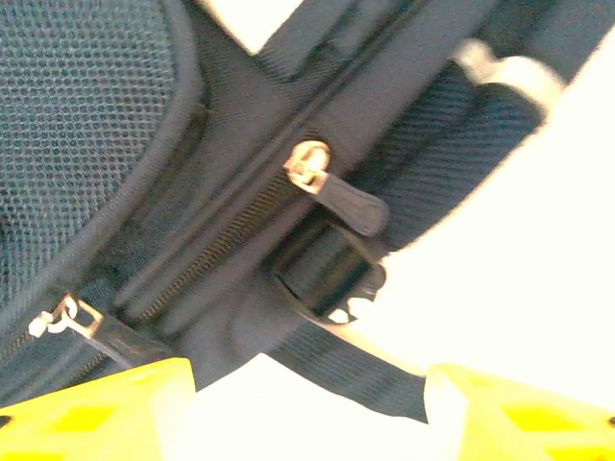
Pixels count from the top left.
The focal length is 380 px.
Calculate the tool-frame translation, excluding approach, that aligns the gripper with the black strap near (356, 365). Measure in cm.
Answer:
It's 2.1 centimeters right and 5.6 centimeters down.
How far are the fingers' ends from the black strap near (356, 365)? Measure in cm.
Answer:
About 8.5 centimeters straight-line.
